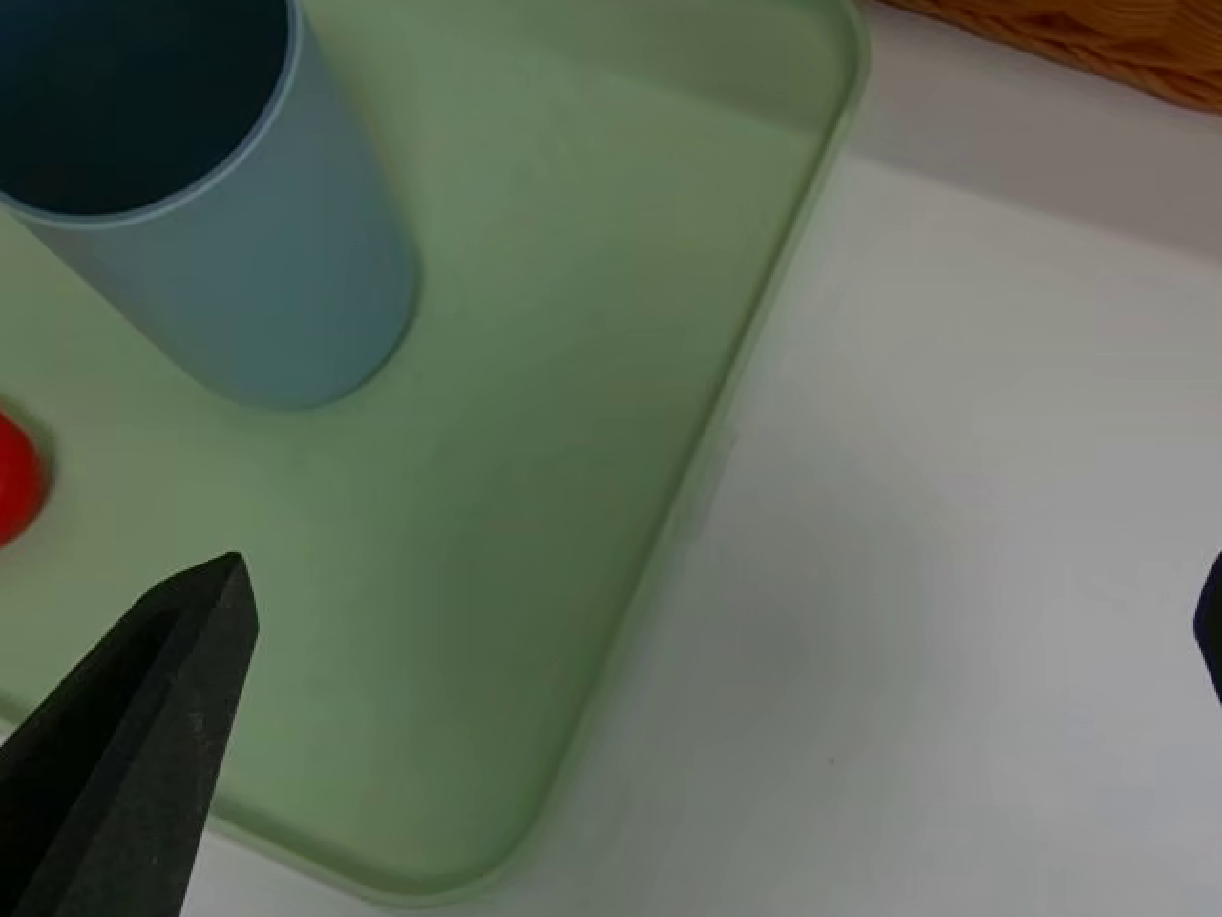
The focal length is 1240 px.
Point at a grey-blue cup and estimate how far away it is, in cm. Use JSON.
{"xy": [151, 125], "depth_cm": 28.6}
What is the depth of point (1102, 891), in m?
0.284
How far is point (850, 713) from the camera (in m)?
0.298
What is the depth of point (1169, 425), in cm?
30.6
